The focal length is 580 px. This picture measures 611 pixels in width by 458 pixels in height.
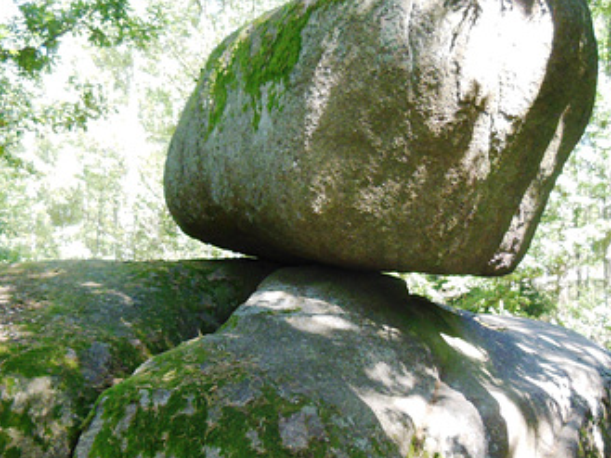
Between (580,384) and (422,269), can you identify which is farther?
(580,384)

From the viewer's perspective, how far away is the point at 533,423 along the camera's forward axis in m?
5.86

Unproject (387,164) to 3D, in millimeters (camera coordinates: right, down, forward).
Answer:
(698, -528, 4964)

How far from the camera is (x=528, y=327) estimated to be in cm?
893

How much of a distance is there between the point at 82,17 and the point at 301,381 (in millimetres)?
7342

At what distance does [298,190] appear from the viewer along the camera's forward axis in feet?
17.3

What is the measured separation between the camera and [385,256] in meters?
5.49

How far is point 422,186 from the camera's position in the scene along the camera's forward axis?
16.6ft

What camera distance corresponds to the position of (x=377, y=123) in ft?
15.9

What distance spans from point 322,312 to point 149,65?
21726 millimetres

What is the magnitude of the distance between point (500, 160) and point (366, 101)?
1.34 metres

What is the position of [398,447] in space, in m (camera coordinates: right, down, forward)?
(0.72, 1.69, 4.26)

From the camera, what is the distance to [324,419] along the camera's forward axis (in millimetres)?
4113

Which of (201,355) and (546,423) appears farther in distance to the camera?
(546,423)

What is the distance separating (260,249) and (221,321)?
1.05 meters

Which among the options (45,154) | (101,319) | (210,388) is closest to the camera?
(210,388)

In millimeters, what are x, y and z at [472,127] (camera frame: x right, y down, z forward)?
(1388, -823, 4868)

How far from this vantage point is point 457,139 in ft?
16.0

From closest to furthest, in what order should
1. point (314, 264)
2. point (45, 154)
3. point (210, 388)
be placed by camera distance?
point (210, 388), point (314, 264), point (45, 154)

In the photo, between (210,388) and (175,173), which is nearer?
(210,388)

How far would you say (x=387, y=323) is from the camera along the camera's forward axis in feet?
19.1

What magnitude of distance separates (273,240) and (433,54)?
245 cm

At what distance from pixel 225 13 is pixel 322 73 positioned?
1911cm
